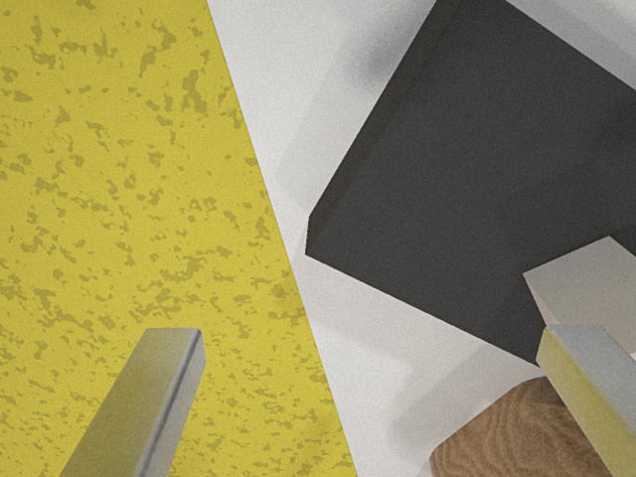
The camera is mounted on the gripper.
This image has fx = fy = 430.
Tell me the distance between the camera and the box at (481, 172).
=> 5.5 inches.
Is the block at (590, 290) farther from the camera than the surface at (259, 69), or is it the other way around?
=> The surface at (259, 69).
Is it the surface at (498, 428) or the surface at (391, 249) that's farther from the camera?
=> The surface at (498, 428).
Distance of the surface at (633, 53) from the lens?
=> 6.0 inches.
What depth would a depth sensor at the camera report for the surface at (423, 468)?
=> 10.4 inches.
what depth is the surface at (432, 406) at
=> 9.4 inches.
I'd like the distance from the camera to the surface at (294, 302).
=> 8.2 inches.
